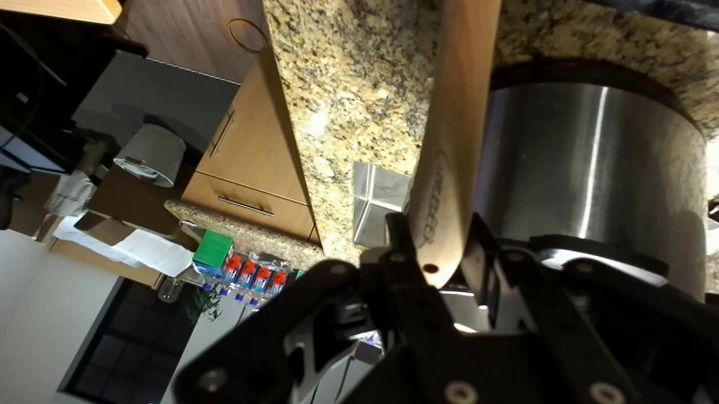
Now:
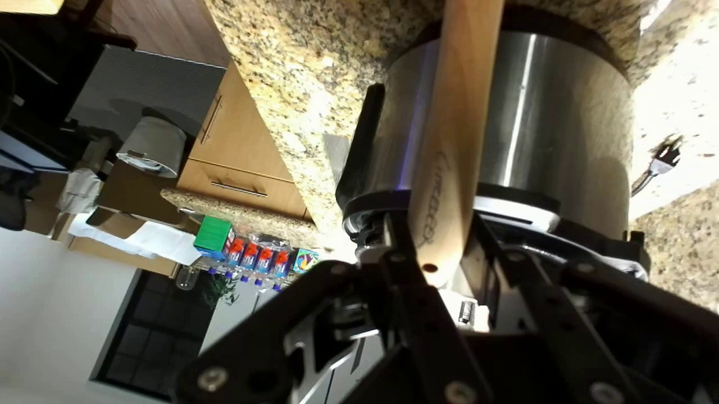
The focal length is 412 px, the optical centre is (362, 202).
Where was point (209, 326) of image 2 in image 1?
[189, 341]
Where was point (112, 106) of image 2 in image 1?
[114, 111]
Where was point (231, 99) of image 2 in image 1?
[244, 115]
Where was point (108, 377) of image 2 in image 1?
[77, 389]
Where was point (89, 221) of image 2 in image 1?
[77, 225]
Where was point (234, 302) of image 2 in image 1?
[217, 318]
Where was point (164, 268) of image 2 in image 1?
[147, 278]
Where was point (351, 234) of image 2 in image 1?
hidden
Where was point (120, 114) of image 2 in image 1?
[121, 120]
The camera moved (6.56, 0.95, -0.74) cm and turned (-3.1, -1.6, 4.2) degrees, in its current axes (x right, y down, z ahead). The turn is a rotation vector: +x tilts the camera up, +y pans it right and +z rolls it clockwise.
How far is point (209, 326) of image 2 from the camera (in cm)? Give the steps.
Match in image 1: (189, 341)
Lens distortion: small
With the camera's turn undone = (189, 341) rotated by (3.1, 1.6, -4.2) degrees = (215, 327)
Disparity in x = 215 - 209 = 6 px, too small to triangulate
Estimated depth ≈ 501.0 cm
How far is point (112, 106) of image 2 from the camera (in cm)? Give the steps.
Match in image 1: (114, 111)
Lens distortion: small
With the camera's turn undone = (114, 111) rotated by (3.1, 1.6, -4.2) degrees = (120, 107)
Disparity in x = 120 - 112 = 8 px, too small to triangulate
Estimated depth ≈ 307.2 cm
